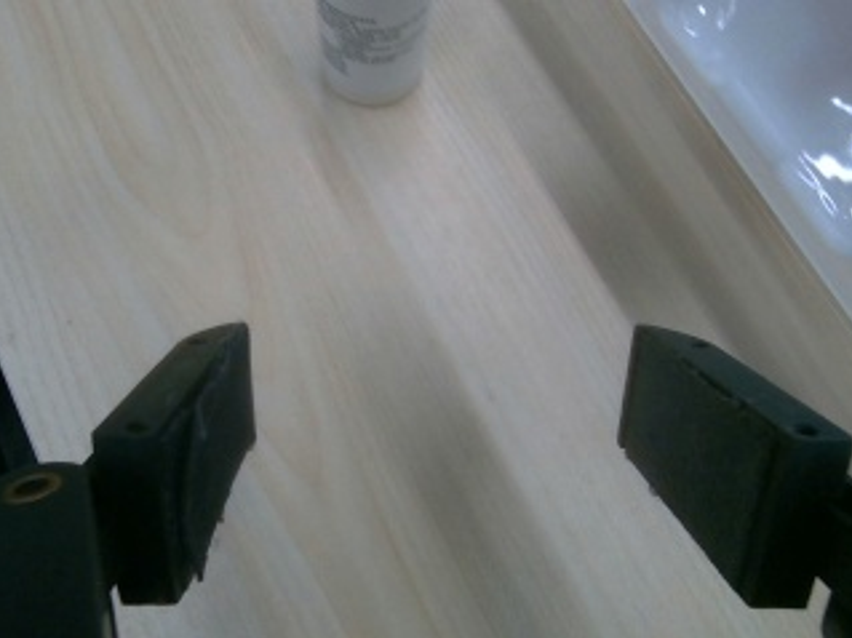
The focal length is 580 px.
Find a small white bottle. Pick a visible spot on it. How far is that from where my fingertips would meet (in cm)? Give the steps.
Where the fingertips would meet: at (429, 354), depth ≈ 11.2 cm
Small white bottle: at (375, 30), depth ≈ 14.9 cm
Ahead = object depth - fingertip depth = 14.9 - 11.2 = 3.7 cm
Right of the fingertips ≈ -1.1 cm
Down from the fingertips ≈ -8.1 cm
Distance = √(ahead² + right² + down²) = √(3.7² + (-1.1)² + (-8.1)²) = 9.0 cm
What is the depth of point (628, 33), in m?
0.183
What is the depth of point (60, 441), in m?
0.152
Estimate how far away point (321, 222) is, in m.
0.167
